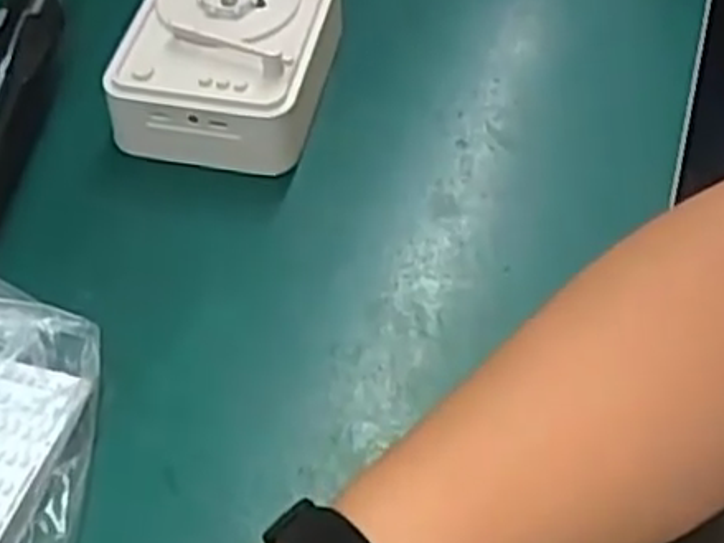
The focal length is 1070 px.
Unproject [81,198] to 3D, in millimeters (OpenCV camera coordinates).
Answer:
(-138, -36, 522)

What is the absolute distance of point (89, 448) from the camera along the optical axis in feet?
1.416

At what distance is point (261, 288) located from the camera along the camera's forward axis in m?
0.498

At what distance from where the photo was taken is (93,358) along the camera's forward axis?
44.4cm

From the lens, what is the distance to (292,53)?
51.1cm

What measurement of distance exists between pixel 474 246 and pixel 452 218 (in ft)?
0.062

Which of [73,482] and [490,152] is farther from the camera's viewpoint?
[490,152]

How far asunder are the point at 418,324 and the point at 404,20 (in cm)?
26.9

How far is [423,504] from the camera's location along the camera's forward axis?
0.344 metres

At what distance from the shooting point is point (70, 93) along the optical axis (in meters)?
0.567

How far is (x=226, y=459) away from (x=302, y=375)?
5.1 cm

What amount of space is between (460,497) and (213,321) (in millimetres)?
178

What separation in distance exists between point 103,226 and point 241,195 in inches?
2.73

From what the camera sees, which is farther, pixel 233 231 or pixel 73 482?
pixel 233 231

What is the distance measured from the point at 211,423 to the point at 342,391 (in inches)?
2.23

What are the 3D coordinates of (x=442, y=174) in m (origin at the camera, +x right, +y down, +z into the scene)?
(0.040, -0.049, 0.535)

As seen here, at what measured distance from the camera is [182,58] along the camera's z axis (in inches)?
20.72

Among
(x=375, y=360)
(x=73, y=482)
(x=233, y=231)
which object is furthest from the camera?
(x=233, y=231)

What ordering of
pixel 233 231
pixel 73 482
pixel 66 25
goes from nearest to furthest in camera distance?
pixel 73 482
pixel 233 231
pixel 66 25

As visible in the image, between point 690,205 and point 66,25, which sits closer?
point 690,205

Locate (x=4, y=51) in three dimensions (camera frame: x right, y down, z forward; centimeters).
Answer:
(-18.1, -11.1, 53.0)

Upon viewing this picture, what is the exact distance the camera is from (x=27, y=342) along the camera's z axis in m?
0.435

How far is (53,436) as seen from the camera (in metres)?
0.428
